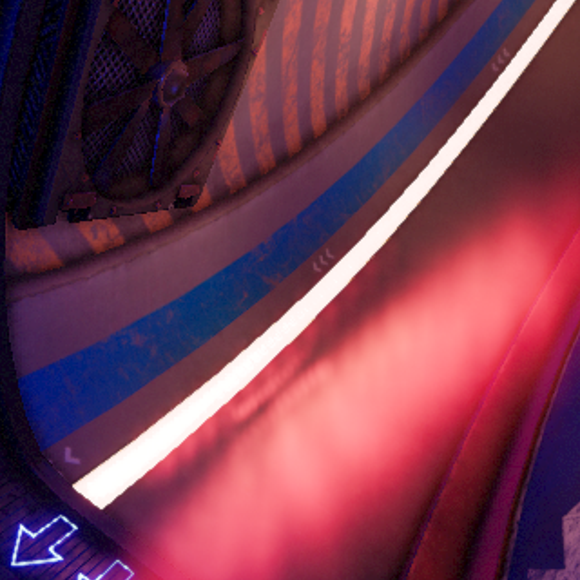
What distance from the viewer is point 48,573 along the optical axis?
9196mm

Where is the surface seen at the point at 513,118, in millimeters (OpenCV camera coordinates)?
(10825, -7933, 30440)

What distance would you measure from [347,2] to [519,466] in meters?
14.9

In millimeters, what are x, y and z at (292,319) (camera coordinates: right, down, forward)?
(85, 1187, 20536)

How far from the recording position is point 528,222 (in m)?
27.2

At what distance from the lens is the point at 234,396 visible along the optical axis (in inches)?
642

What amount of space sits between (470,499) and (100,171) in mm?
12662

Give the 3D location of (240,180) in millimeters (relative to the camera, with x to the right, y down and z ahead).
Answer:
(-1565, -3209, 18874)

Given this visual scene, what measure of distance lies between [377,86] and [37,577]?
22.4 m

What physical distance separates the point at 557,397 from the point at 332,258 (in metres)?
9.41

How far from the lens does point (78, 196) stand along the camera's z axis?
10940 mm

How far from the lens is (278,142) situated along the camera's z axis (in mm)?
20319

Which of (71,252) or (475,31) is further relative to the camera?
(475,31)

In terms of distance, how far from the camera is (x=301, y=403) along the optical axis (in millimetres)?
17195

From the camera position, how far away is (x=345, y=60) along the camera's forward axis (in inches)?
872

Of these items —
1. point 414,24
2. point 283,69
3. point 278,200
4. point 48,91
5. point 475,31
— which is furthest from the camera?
point 475,31

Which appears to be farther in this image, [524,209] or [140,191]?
[524,209]

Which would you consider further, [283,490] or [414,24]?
[414,24]

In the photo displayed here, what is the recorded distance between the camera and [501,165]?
94.9 ft

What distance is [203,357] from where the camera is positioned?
53.8 ft

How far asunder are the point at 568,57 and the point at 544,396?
2120cm

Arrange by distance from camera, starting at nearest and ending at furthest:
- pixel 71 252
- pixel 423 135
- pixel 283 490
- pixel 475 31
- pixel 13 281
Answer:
pixel 13 281 → pixel 71 252 → pixel 283 490 → pixel 423 135 → pixel 475 31

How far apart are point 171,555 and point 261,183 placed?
12.2m
